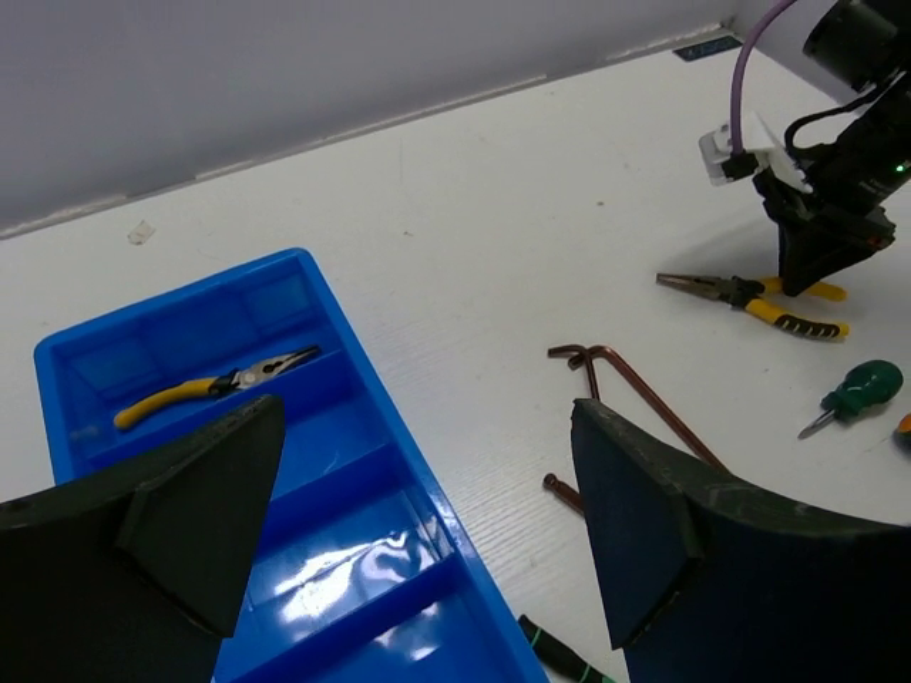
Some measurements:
<question>Robot, how far forward along the tool axis is the stubby green-handled screwdriver at pixel (871, 384) from your fingertips? Round it.</question>
<answer>Approximately 17cm.</answer>
<question>Does the blue tray at pixel (318, 608) lie closer than 22cm to the tips of the claw?</question>
<answer>Nope.</answer>
<question>gripper to the pliers at pixel (194, 387): go left or go right?</question>
<answer>Left.</answer>
<question>Is the stubby green-handled screwdriver at pixel (871, 384) sitting left or right of the fingertips?</question>
<answer>Right.</answer>
